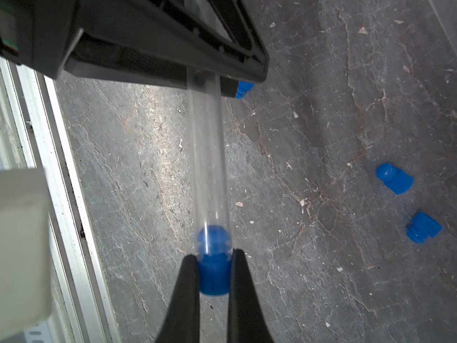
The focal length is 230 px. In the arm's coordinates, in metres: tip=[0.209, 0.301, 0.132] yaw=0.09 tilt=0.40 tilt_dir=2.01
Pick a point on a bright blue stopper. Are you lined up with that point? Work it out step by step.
Bright blue stopper: pixel (214, 277)
Spot straight below the gripper: (209, 273)
Gap right in the picture ~ 0.003 m
Gap up in the picture ~ 0.005 m
Picture right, in the arm's axes = (cos(yaw), sin(yaw)) = (cos(0.09), sin(0.09)) = (0.996, 0.090)
Picture up, in the arm's axes = (-sin(yaw), cos(yaw)) = (-0.090, 0.996)
Move = gap right * picture right + gap up * picture up = 0.003 * (0.996, 0.090) + 0.005 * (-0.090, 0.996) = (0.003, 0.005) m
New position = tip + move = (0.209, 0.301) + (0.003, 0.005) = (0.212, 0.306) m
Length of the move = sqrt(0.003**2 + 0.005**2) = 0.006 m
Lined up (within 0.02 m)? 0.006 < 0.02, so yes
